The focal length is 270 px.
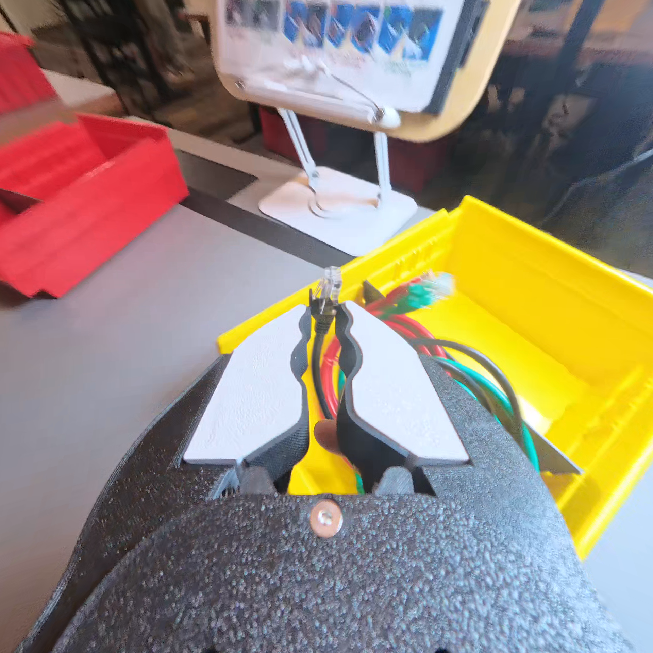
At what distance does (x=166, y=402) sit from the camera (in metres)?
0.282

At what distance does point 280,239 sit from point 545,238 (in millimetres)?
319

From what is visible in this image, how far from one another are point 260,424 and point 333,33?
36.6 centimetres

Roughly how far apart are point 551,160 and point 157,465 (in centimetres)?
228.4

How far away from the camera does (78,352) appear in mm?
321

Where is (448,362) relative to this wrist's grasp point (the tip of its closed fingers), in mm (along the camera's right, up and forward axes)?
(87, -34, 51)

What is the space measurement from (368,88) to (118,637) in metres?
0.364

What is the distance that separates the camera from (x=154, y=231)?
1.455 feet

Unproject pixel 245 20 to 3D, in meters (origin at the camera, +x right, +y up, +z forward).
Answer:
(-0.091, 0.342, 0.306)

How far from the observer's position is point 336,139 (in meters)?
2.120

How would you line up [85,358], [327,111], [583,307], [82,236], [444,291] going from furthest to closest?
1. [82,236]
2. [85,358]
3. [327,111]
4. [583,307]
5. [444,291]

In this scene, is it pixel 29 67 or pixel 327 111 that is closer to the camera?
pixel 327 111

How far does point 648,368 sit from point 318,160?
2.176 meters

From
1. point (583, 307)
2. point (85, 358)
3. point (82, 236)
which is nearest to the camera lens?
point (583, 307)

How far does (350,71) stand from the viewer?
0.885ft

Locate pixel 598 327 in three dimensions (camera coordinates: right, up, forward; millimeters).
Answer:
(237, -1, 239)

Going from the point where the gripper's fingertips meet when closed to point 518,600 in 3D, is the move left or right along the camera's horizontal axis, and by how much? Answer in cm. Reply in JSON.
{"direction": "right", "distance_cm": 2.9}

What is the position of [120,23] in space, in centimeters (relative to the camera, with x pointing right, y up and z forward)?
(-185.1, 272.6, 246.3)

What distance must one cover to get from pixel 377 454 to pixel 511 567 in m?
0.030

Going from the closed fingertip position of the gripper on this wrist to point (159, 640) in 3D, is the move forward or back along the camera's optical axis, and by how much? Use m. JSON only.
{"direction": "back", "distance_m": 0.107}

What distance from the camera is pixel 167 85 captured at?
2744 millimetres

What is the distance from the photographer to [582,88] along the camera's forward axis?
98.3 cm

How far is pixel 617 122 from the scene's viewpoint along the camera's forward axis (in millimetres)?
1261

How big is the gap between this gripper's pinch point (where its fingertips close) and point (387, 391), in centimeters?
7.2

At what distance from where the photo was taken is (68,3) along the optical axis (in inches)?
92.44

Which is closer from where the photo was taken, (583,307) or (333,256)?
(583,307)

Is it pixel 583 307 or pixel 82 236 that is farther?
pixel 82 236
